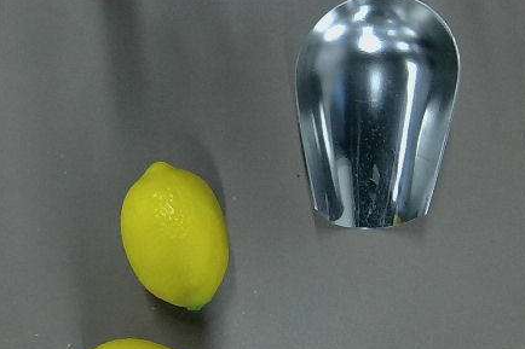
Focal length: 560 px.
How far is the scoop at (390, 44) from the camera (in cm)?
32.4
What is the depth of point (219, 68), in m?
0.389
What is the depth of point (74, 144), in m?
0.397
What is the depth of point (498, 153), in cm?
36.3
